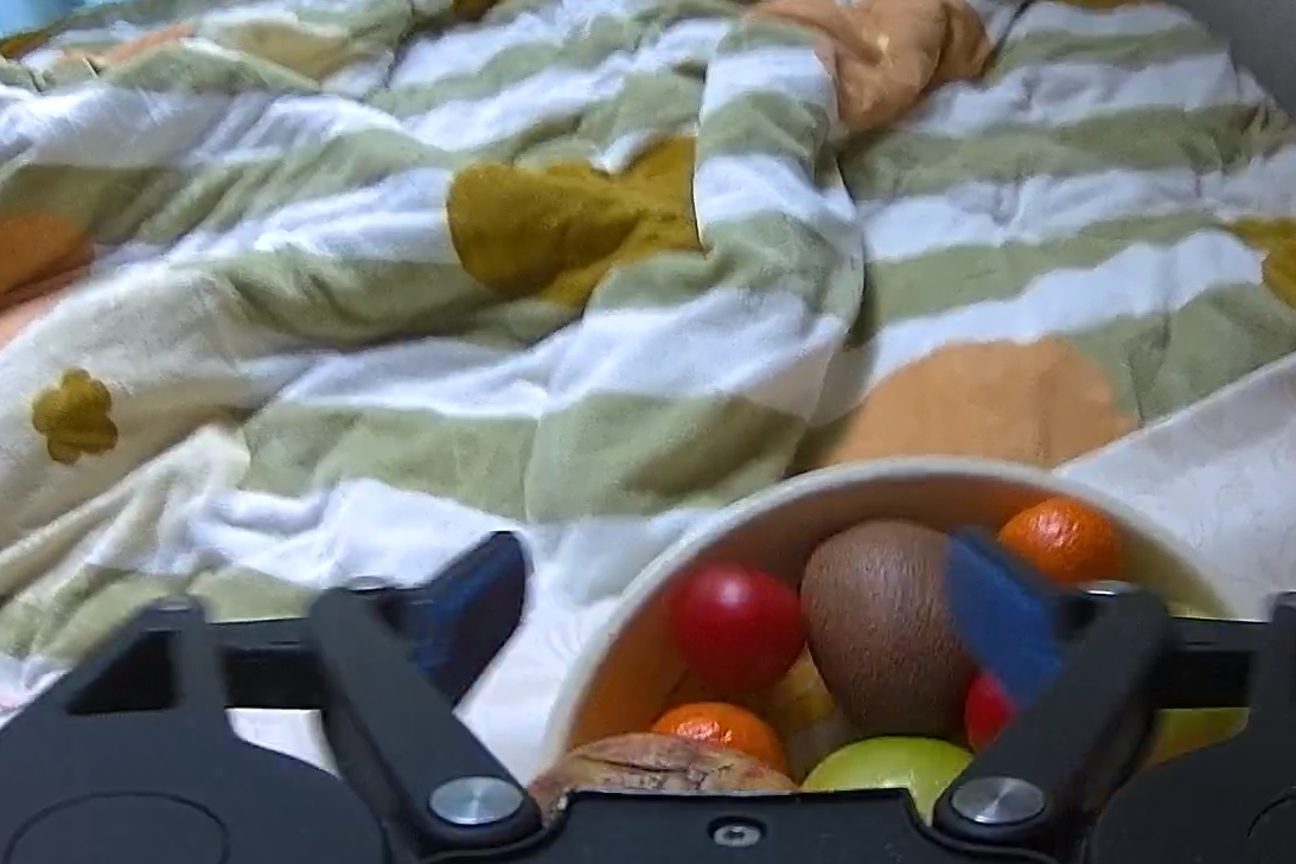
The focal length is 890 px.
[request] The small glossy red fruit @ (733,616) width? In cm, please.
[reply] 3.2cm.
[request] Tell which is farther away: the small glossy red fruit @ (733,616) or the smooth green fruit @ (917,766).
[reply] The small glossy red fruit.
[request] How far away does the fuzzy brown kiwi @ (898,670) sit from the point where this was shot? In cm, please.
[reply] 19.2cm.
